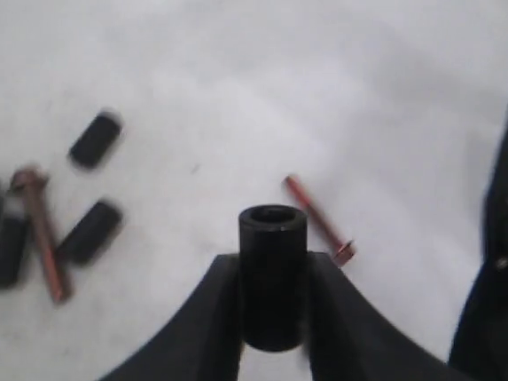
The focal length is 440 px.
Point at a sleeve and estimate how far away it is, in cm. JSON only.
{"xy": [272, 232], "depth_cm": 10.0}
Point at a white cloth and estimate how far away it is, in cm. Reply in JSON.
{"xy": [293, 59], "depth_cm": 28.0}
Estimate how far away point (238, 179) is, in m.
0.245
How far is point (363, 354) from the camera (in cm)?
7.1
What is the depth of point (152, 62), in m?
0.245
